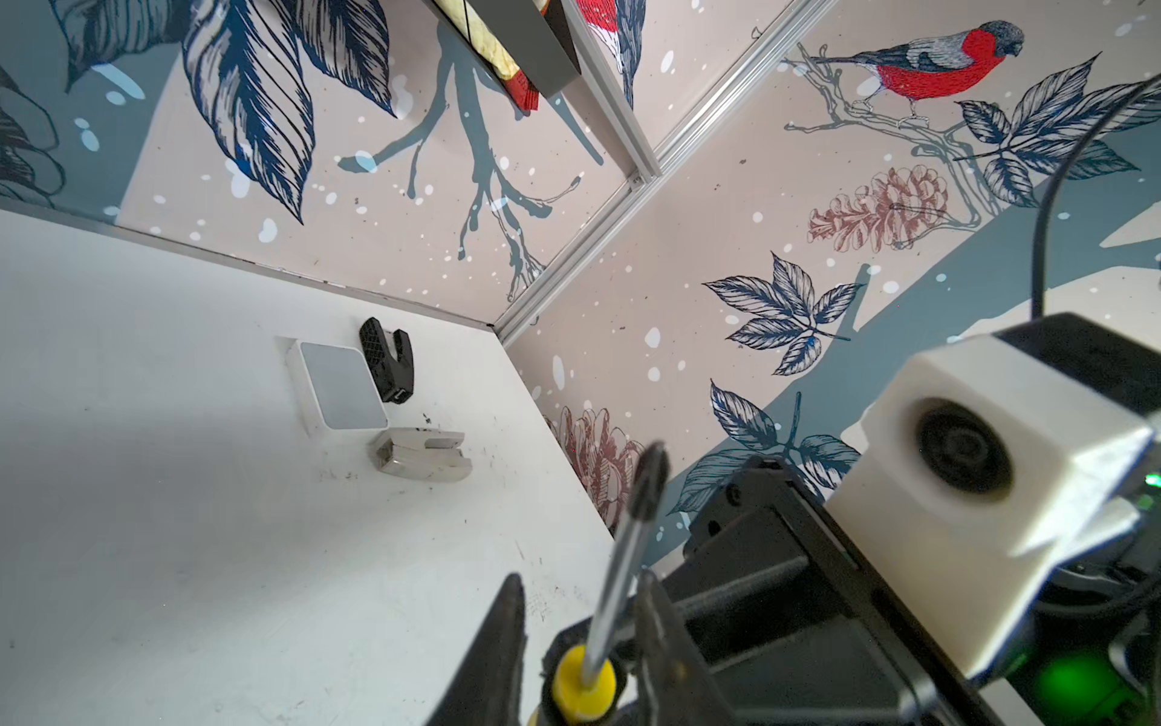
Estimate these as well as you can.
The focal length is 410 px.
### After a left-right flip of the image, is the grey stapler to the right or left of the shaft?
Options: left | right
right

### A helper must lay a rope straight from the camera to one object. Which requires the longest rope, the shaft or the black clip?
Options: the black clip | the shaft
the black clip

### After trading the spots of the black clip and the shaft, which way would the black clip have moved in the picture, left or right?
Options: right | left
right

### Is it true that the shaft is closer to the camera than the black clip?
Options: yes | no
yes

